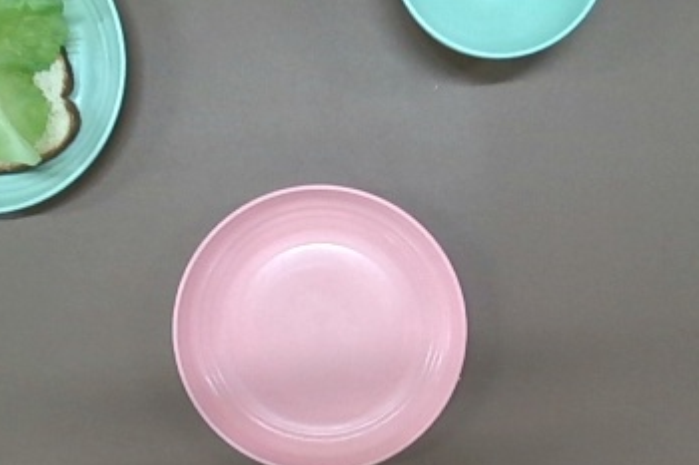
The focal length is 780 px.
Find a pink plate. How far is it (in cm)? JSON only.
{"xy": [322, 308], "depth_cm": 54.2}
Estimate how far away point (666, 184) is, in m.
0.533
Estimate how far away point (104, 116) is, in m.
0.515
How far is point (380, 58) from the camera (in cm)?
52.3
